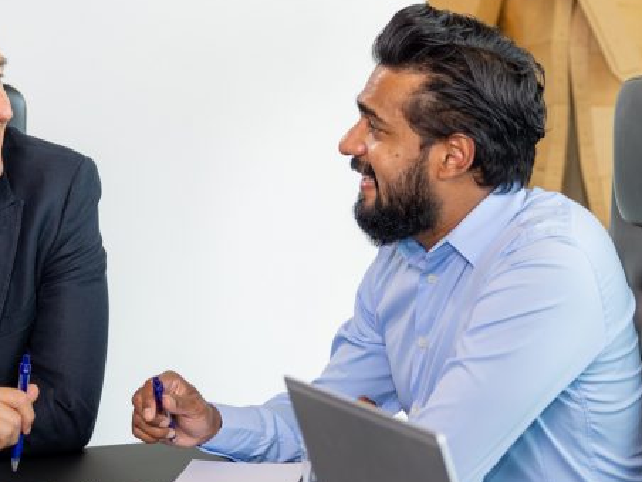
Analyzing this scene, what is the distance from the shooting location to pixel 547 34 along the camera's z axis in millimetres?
3551

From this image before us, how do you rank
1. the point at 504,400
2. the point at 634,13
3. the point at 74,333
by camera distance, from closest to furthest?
1. the point at 504,400
2. the point at 74,333
3. the point at 634,13

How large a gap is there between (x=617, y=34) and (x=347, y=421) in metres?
2.27

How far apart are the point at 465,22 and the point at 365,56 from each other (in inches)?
79.9

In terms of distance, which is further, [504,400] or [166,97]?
[166,97]

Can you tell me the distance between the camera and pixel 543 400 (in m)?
1.99

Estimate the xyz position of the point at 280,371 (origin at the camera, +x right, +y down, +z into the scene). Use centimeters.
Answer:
(-11, 37, 427)

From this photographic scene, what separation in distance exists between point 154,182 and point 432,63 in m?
1.91

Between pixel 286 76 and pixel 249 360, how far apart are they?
0.80m

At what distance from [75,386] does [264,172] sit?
1.97m

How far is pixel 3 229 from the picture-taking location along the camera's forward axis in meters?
2.38

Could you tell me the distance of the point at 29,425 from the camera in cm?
198

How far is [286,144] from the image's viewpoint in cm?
421

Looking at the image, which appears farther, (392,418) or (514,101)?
(514,101)

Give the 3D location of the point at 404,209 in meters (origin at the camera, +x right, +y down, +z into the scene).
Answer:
(0.12, -0.05, 2.24)

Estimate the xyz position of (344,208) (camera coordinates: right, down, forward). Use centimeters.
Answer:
(7, -9, 432)

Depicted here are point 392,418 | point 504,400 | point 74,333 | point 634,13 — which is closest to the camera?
point 392,418

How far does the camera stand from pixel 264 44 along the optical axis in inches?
164

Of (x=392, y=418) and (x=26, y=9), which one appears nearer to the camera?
(x=392, y=418)

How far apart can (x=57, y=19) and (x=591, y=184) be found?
4.62 ft

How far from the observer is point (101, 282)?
2.42 metres

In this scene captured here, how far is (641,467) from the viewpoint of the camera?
6.99 feet

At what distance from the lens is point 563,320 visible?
6.54 ft
